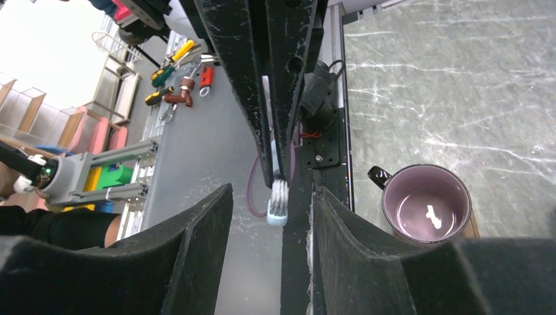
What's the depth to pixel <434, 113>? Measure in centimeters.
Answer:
45.7 centimeters
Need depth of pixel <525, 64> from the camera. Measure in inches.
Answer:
16.6 inches
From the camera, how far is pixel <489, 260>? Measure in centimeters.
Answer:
3.2 centimeters
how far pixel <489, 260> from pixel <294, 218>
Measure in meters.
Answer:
0.473 meters
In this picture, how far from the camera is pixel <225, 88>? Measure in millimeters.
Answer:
718 millimeters
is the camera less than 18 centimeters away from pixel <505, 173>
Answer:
no
